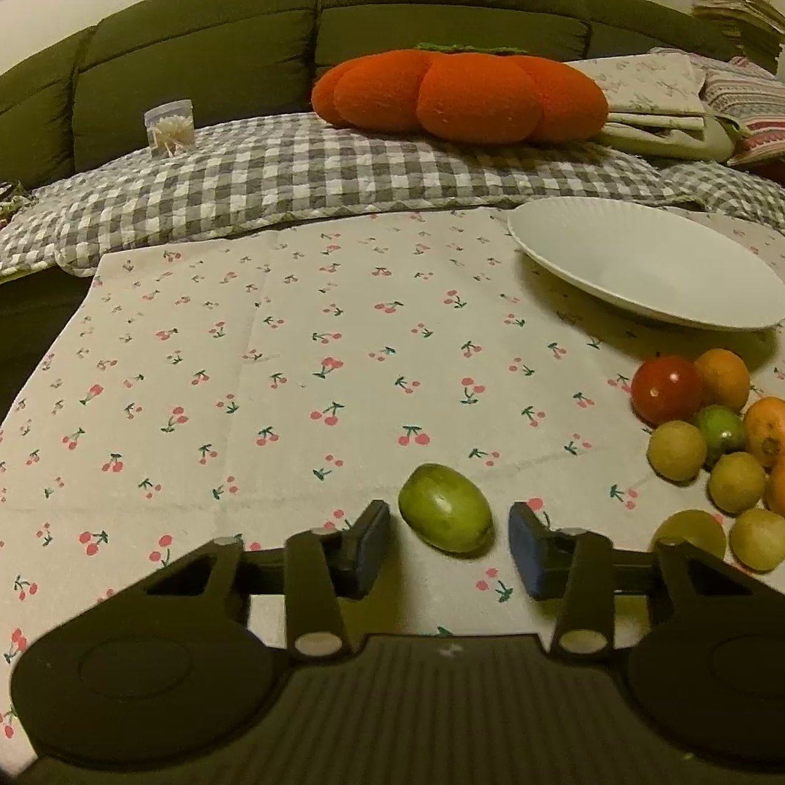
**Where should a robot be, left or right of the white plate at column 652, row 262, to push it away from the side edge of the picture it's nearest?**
Right.

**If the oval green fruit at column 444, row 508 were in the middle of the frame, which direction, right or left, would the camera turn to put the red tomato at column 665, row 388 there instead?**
Right.

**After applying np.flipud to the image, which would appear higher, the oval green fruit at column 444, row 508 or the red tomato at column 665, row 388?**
The oval green fruit.

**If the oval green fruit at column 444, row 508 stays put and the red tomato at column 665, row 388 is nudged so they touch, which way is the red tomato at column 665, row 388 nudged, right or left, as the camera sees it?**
Left.

